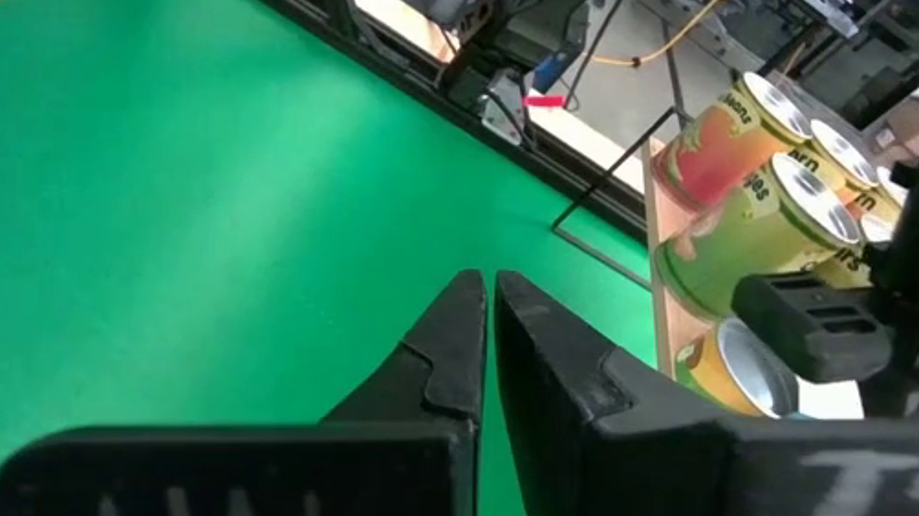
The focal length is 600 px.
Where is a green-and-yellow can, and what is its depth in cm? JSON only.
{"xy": [828, 156], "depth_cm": 44.2}
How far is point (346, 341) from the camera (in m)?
0.418
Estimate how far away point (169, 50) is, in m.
0.508
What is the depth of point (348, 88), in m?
0.604
